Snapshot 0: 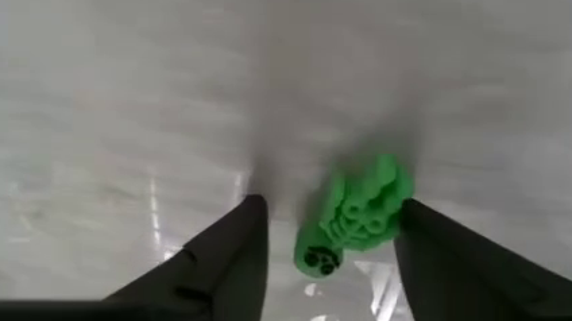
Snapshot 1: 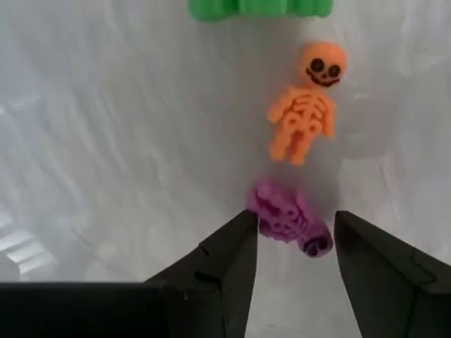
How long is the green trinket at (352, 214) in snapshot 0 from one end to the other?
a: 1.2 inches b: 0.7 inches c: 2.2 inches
a: 1.2 inches
